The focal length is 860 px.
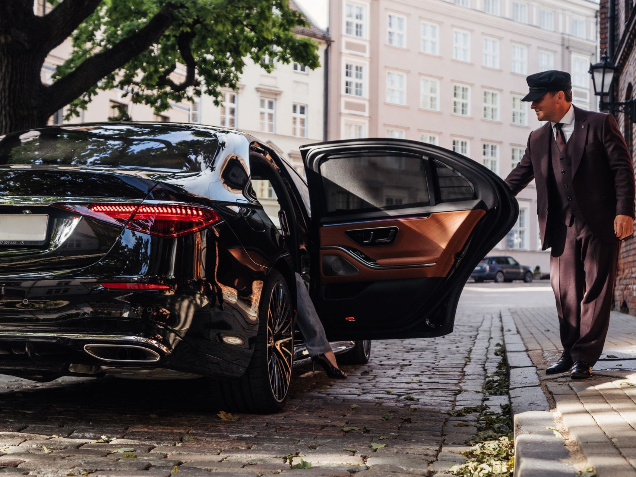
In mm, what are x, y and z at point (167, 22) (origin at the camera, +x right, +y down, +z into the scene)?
(-2067, -2963, 11874)

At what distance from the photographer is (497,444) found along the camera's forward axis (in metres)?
4.25

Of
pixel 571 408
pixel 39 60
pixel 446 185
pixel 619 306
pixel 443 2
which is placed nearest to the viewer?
pixel 571 408

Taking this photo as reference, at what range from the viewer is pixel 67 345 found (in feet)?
13.6

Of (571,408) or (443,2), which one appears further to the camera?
(443,2)

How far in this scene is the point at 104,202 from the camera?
4.19m

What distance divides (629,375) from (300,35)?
43.7m

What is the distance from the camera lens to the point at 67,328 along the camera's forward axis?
4.13 metres

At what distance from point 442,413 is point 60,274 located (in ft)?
8.08

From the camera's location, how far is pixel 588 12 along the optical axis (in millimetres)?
62481

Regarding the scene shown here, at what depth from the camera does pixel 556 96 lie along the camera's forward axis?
5608mm

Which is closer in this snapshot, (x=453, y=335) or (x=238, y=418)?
(x=238, y=418)

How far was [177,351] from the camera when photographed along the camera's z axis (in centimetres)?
422

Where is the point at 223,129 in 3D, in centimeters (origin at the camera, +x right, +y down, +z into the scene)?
(-58, -68, 535)

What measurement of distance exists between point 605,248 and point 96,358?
3.19m

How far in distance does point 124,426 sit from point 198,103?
130ft

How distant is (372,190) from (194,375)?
214cm

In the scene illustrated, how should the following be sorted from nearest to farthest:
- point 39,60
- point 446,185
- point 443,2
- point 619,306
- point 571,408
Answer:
point 571,408
point 446,185
point 39,60
point 619,306
point 443,2

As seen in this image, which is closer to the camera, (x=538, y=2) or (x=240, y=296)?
(x=240, y=296)

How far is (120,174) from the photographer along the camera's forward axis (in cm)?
433

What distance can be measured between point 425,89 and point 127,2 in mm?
40852

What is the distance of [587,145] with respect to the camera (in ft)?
18.1

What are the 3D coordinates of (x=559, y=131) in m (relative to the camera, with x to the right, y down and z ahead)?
(1.61, -0.71, 5.72)
